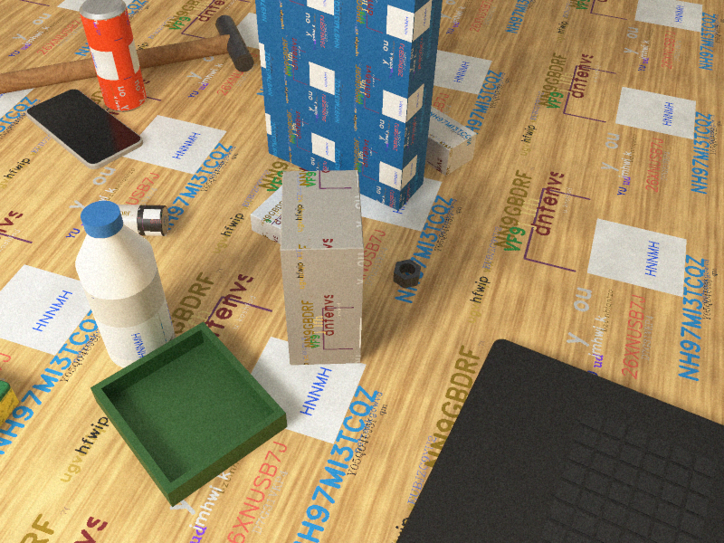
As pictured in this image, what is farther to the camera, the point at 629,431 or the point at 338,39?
the point at 338,39

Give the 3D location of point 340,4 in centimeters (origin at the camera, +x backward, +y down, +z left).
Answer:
(-70.6, -25.0, 2.0)

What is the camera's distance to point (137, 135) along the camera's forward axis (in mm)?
913

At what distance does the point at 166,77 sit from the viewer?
3.321ft

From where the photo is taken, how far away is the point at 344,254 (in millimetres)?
592

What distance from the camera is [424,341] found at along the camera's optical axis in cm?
72.0

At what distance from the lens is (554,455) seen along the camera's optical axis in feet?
2.058

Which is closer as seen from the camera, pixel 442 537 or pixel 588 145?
pixel 442 537

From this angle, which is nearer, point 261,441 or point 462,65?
point 261,441

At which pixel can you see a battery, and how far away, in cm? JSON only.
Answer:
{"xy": [146, 219], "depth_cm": 78.5}

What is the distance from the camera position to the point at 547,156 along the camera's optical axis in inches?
36.03

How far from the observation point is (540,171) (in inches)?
35.25

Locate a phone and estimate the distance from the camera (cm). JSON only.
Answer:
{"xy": [84, 128], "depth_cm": 91.9}

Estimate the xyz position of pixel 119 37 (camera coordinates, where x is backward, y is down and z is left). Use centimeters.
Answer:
(-88.4, -27.5, 28.5)

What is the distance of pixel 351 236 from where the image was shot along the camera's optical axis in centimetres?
59.6

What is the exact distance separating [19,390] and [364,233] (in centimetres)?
37.2

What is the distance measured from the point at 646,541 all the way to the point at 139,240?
1.534 feet

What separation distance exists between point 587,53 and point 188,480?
81.8 cm

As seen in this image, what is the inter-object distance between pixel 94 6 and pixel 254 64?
0.766ft
